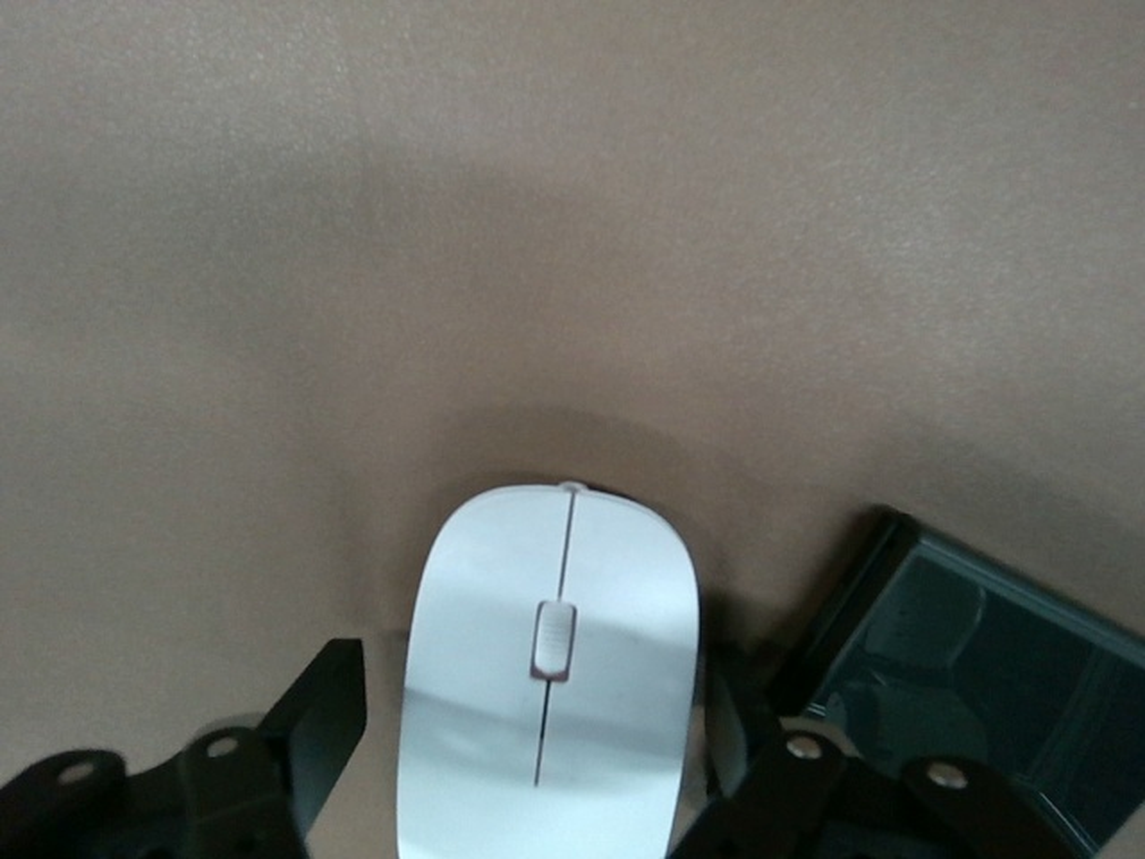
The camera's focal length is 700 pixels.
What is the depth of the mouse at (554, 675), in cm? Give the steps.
Actual size ≈ 5.4 cm
Edge pixels: (406, 665), (693, 685)
Size in pixels = √((693 - 406)² + (685 - 665)²) = 288 px
Distance = focal length · actual size / size in pixels = 700 · 5.4 / 288 = 13.1 cm
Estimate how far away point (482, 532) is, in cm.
13.1
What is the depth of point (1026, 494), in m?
0.138
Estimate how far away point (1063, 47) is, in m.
0.119
